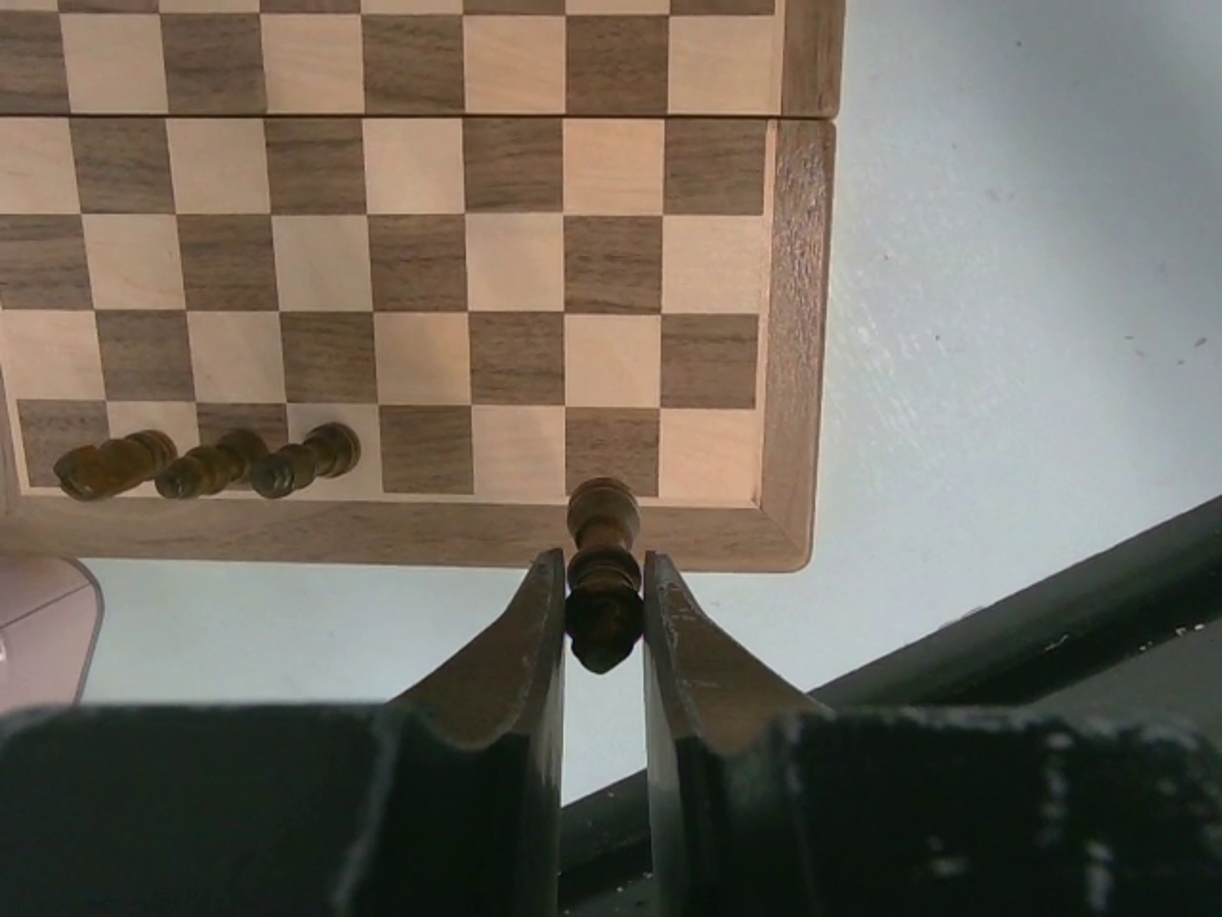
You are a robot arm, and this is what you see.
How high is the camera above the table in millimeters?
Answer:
About 263 mm.
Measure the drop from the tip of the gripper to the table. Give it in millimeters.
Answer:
About 120 mm.
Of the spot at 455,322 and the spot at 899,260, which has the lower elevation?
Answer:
The spot at 899,260.
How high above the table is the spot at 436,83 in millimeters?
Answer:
About 25 mm.
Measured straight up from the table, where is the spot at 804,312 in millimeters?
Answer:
About 25 mm.
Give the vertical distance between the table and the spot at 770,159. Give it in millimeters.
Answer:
About 25 mm.
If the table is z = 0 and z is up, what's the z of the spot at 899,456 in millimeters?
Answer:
About 0 mm.
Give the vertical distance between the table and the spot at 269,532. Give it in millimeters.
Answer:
About 24 mm.
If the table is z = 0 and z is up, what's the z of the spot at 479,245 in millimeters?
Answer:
About 25 mm.
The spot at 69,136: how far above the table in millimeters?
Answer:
About 25 mm.
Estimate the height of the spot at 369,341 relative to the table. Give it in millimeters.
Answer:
About 25 mm.
